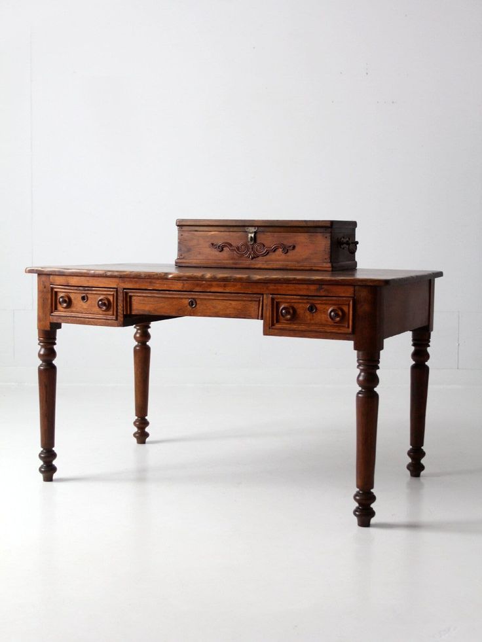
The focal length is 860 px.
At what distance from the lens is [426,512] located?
3461 millimetres

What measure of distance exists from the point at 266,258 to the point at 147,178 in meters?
2.59

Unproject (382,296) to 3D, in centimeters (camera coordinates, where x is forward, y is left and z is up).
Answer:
(318, -52, 9)

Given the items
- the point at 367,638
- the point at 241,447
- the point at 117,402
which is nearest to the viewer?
the point at 367,638

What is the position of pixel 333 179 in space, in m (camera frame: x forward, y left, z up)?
(6.00, -0.64, 0.98)

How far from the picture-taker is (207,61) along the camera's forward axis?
19.7 ft

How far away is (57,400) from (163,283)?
2.45 metres

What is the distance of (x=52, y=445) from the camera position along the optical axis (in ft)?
12.7

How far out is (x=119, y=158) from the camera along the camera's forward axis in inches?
242

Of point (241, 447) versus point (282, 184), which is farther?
point (282, 184)

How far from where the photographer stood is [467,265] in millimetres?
5957

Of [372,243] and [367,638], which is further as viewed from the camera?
[372,243]

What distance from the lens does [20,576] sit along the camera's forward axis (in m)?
2.82

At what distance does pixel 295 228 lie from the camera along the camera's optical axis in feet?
12.2

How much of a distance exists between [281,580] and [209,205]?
3.70 meters

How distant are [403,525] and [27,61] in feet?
14.4

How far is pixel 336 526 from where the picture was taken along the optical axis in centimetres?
330

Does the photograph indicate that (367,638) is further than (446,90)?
No

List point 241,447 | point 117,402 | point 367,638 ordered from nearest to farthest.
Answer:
point 367,638, point 241,447, point 117,402

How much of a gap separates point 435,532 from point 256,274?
47.0 inches

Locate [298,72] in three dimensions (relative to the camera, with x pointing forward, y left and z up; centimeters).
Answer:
(594, -40, 171)

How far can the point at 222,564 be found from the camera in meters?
2.93

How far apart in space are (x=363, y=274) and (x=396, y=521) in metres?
0.97
